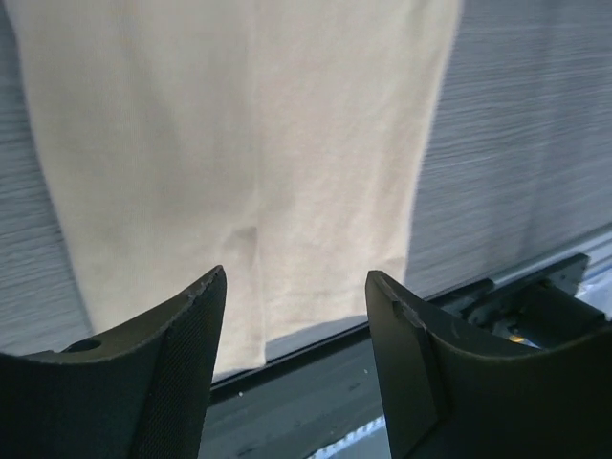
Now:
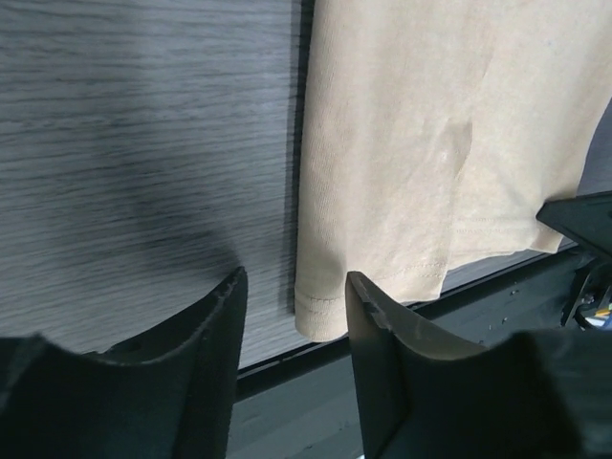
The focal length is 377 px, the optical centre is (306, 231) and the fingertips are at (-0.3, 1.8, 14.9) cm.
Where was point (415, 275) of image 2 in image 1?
[235, 348]
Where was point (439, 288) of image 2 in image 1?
[262, 357]
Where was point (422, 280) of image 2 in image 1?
[243, 352]
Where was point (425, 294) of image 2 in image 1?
[249, 362]
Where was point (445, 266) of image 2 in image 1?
[261, 340]
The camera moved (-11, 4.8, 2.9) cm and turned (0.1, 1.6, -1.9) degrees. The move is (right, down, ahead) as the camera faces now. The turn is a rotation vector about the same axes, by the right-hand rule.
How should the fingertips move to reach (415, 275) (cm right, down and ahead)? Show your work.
In image 1: (235, 348)
Lens distortion: small
With the camera's turn undone = (235, 348) rotated by (-0.1, -1.6, 1.9) degrees = (220, 347)
Parallax in x = 220 - 415 = -195 px
Pixels from centre = 220 - 306 = -86 px
Depth = (focal length * move right - pixels from centre * move ahead) / parallax = (377 * (-11) - (-86) * 2.9) / (-195) = (-4147 - (-249.4)) / (-195) = -3897.6 / (-195) = 20.0 cm
Right of the camera = (x - centre x) * depth / focal length = (415 - 306) * 20.0 / 377 = 5.8 cm
Down from the camera = (y - centre y) * depth / focal length = (275 - 231) * 20.0 / 377 = 2.3 cm
From the fingertips = (right, down, depth) - fingertips = (5.8, 2.3, 20.0) - (-0.3, 1.8, 14.9) = (6.1, 0.5, 5.1) cm
Would closing now pinch that exact spot? no
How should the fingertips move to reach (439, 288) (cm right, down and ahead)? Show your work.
In image 1: (262, 357)
Lens distortion: small
With the camera's turn undone = (262, 357) rotated by (-0.1, -1.6, 1.9) degrees = (247, 357)
Parallax in x = 247 - 439 = -192 px
Pixels from centre = 247 - 306 = -59 px
Depth = (focal length * move right - pixels from centre * move ahead) / parallax = (377 * (-11) - (-59) * 2.9) / (-192) = (-4147 - (-171.1)) / (-192) = -3975.9 / (-192) = 20.7 cm
Right of the camera = (x - centre x) * depth / focal length = (439 - 306) * 20.7 / 377 = 7.3 cm
Down from the camera = (y - centre y) * depth / focal length = (288 - 231) * 20.7 / 377 = 3.1 cm
From the fingertips = (right, down, depth) - fingertips = (7.3, 3.1, 20.7) - (-0.3, 1.8, 14.9) = (7.6, 1.3, 5.8) cm
Would closing now pinch that exact spot? no
